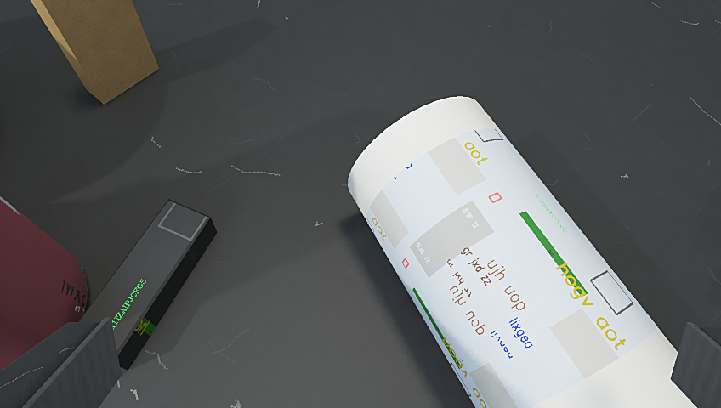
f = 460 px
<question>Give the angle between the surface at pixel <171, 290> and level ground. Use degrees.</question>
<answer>90</answer>
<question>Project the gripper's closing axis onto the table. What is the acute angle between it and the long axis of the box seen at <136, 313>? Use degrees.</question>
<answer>67</answer>
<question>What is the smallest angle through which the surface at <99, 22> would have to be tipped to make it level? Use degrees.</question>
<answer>90</answer>
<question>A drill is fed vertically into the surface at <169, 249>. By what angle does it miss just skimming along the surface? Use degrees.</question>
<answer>90</answer>
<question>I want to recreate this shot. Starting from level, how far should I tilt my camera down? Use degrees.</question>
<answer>61</answer>
